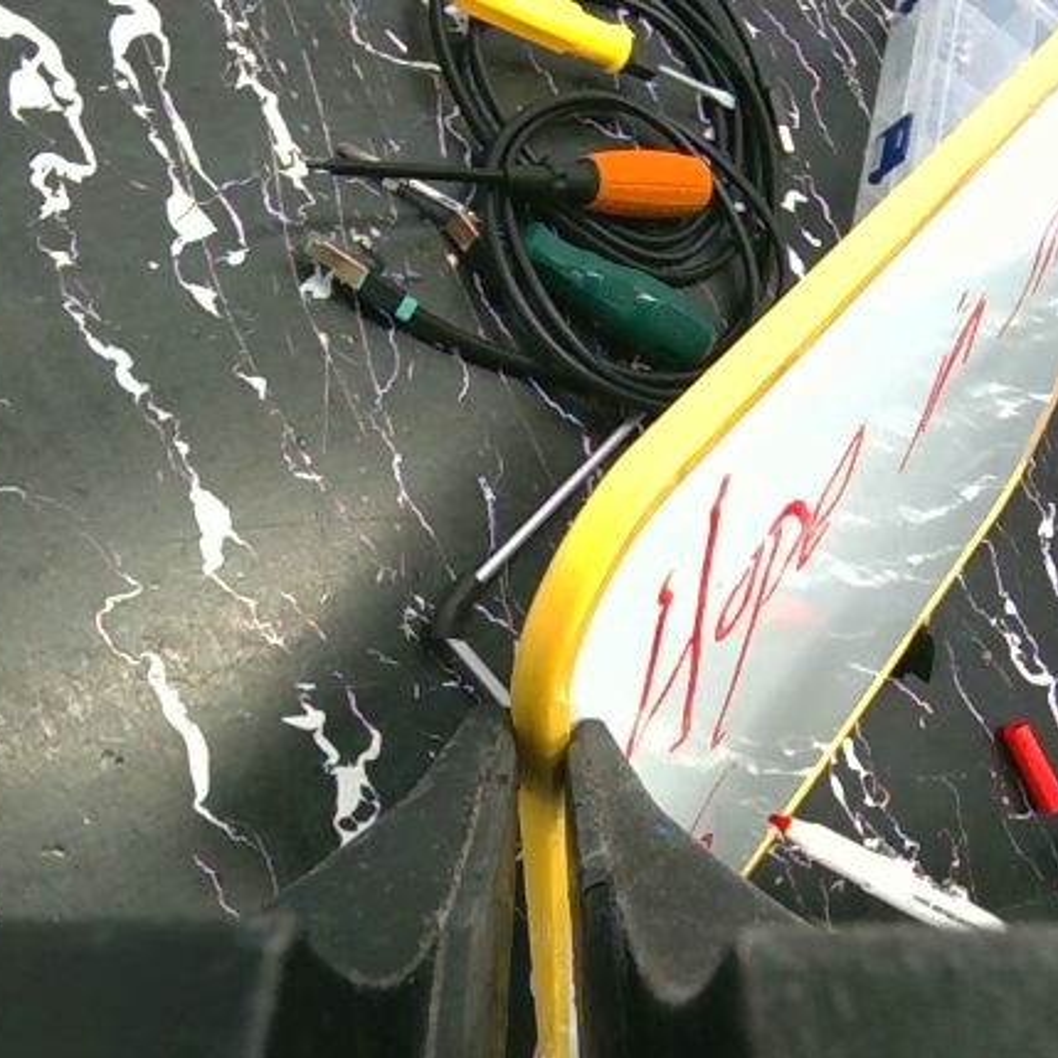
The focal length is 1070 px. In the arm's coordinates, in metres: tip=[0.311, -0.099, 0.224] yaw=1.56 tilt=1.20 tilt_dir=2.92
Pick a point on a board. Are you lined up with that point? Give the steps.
Board: at (701, 553)
Spot straight below the gripper: (226, 820)
Gap right in the picture: about 0.016 m
Gap up in the picture: about 0.023 m
Picture right, in the arm's axes = (cos(yaw), sin(yaw)) = (cos(1.56), sin(1.56)) = (0.011, 1.000)
Picture up, in the arm's axes = (-sin(yaw), cos(yaw)) = (-1.000, 0.011)
Move = gap right * picture right + gap up * picture up = 0.016 * (0.011, 1.000) + 0.023 * (-1.000, 0.011) = (-0.023, 0.016) m
Goal = tip + move = (0.311, -0.099) + (-0.023, 0.016) = (0.288, -0.083) m
Length of the move = sqrt((-0.023)^2 + 0.016^2) = 0.028 m
Lined up (within 0.02 m)? 0.028 >= 0.02, so no
